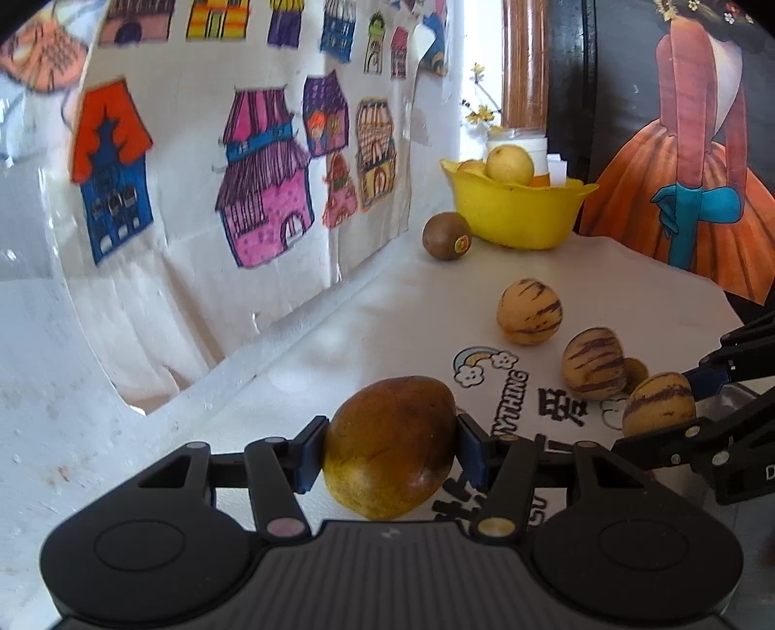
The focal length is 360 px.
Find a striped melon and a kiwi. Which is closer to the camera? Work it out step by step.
Striped melon: pixel (593, 357), depth ≈ 20.2 cm
Kiwi: pixel (448, 232), depth ≈ 39.4 cm
Depths: 20.2 < 39.4
Closer to the camera: striped melon
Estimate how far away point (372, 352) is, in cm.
26.8
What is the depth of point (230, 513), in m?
0.150
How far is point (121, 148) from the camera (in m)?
0.109
